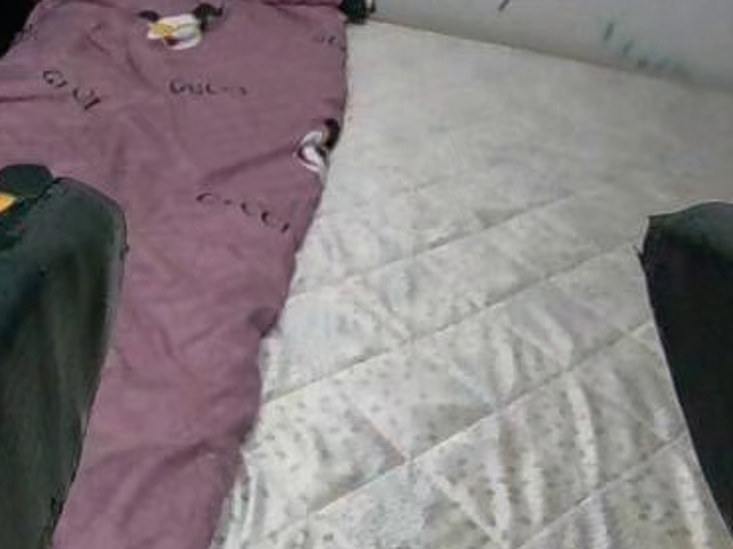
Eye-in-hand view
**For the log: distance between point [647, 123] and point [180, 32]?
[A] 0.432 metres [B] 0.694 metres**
[B]

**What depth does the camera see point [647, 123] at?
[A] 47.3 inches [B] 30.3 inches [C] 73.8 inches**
[A]

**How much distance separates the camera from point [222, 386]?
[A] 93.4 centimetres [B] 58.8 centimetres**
[B]

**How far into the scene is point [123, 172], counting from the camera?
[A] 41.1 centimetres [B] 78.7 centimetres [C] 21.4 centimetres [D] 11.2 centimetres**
[B]

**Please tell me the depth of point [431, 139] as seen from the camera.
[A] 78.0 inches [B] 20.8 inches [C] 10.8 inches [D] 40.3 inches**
[D]

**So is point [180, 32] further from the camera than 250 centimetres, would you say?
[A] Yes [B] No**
[B]

